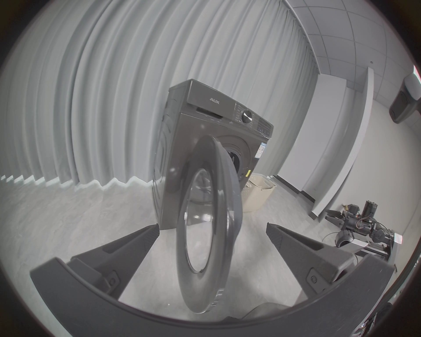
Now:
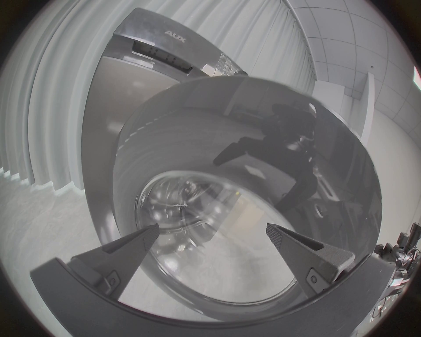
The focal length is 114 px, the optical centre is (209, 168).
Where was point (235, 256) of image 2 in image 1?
[246, 227]
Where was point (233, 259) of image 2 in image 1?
[244, 229]
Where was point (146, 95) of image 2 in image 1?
[203, 133]
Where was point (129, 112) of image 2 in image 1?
[195, 141]
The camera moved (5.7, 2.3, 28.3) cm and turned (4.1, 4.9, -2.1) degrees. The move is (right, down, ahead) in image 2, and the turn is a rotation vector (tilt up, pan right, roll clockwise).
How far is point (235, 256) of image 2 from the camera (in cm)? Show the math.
In image 1: (246, 227)
Lens distortion: too large to triangulate
Estimated depth: about 64.3 cm
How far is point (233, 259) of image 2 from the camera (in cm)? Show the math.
In image 1: (244, 229)
Lens distortion: too large to triangulate
Estimated depth: about 61.4 cm
